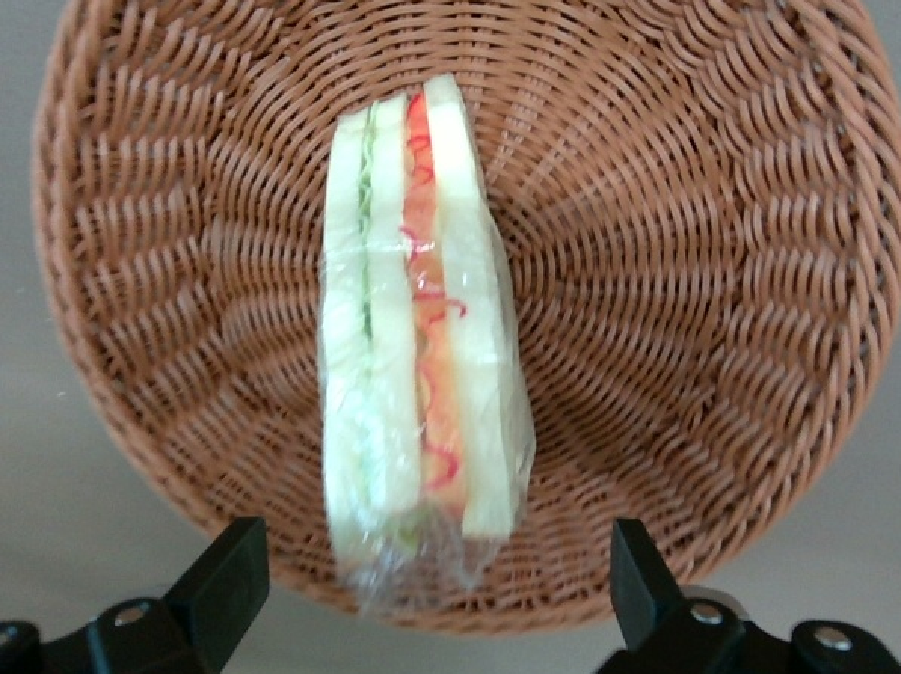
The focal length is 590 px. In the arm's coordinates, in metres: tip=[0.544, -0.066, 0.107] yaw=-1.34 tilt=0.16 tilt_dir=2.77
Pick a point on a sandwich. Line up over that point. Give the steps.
Sandwich: pixel (417, 349)
Going straight down, the gripper lands at: (443, 526)
Offset right in the picture ≈ -0.007 m
Offset up in the picture ≈ 0.051 m
Picture right, in the arm's axes = (cos(yaw), sin(yaw)) = (cos(-1.34), sin(-1.34)) = (0.229, -0.973)
Picture up, in the arm's axes = (-sin(yaw), cos(yaw)) = (0.973, 0.229)
Move = offset right · picture right + offset up · picture up = -0.007 · (0.229, -0.973) + 0.051 · (0.973, 0.229) = (0.048, 0.018) m
Target = tip + move = (0.544, -0.066) + (0.048, 0.018) = (0.592, -0.048) m
Distance to move = √(0.048² + 0.018²) = 0.051 m
Lined up to begin with (within 0.02 m)? 0.051 ≥ 0.02, so no
